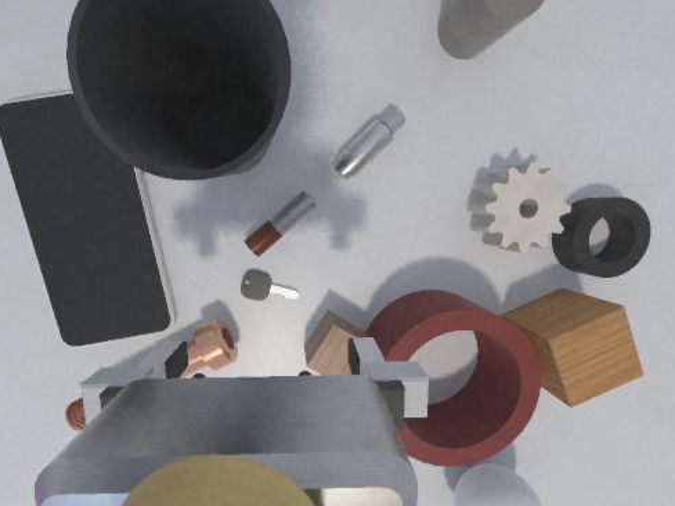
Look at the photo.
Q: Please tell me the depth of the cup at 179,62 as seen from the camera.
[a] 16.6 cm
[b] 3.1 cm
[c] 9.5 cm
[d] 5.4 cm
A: [a]
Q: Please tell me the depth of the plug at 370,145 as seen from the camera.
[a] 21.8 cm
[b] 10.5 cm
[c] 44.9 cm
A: [a]
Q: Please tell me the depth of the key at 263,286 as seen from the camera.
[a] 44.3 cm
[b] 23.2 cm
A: [b]
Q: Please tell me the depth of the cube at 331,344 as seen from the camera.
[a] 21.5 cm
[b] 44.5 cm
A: [a]
